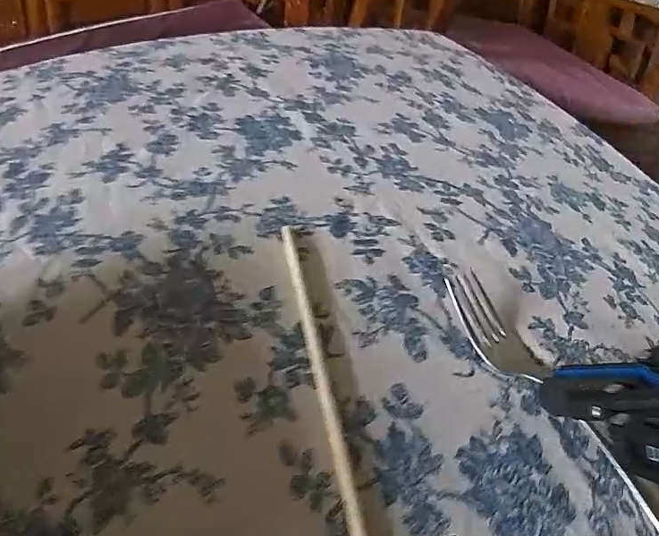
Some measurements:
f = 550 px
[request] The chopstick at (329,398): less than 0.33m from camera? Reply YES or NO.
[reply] YES
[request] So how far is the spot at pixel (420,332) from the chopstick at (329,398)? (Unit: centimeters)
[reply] 6.4
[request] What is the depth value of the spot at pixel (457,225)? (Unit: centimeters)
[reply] 33.9
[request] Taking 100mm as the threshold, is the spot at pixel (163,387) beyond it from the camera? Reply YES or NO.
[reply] YES
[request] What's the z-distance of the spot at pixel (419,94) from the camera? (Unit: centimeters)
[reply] 51.0
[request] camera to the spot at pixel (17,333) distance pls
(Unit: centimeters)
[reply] 23.0
